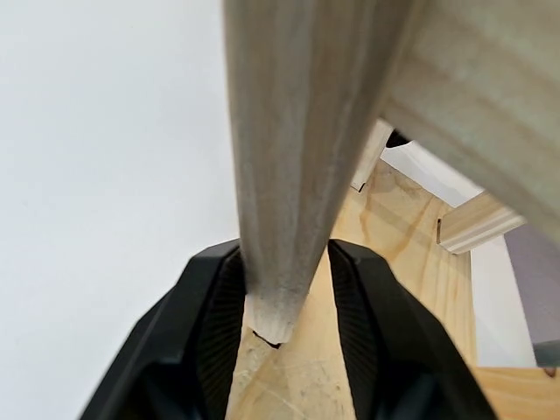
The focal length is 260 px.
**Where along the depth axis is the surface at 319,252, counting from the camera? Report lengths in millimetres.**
around 75 millimeters

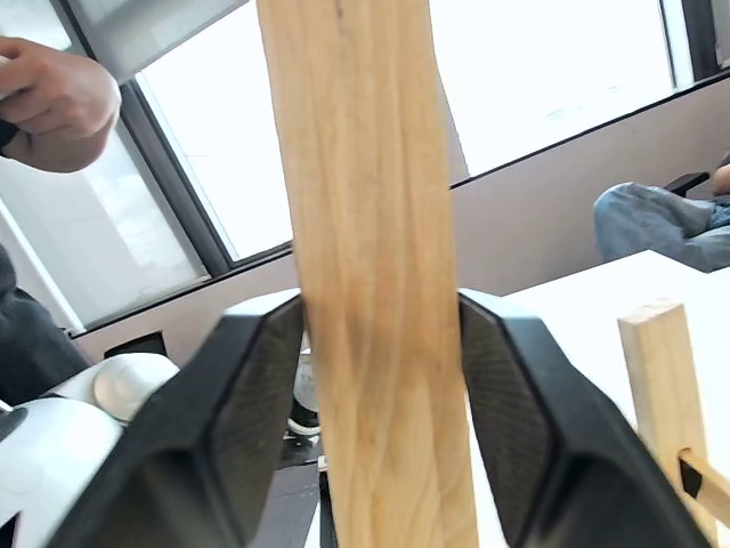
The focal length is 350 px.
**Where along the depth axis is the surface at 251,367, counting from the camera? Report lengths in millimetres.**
around 66 millimeters

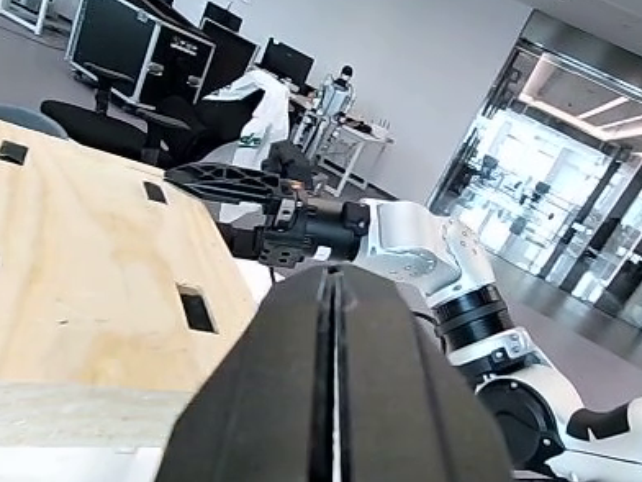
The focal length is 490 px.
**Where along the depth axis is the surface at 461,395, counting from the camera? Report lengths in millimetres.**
around 65 millimeters

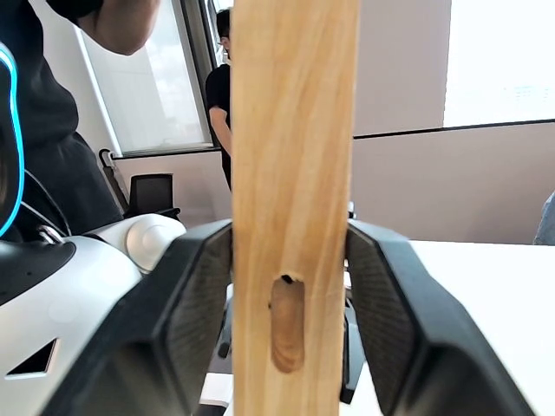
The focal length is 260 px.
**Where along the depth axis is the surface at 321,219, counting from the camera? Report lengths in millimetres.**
around 88 millimeters

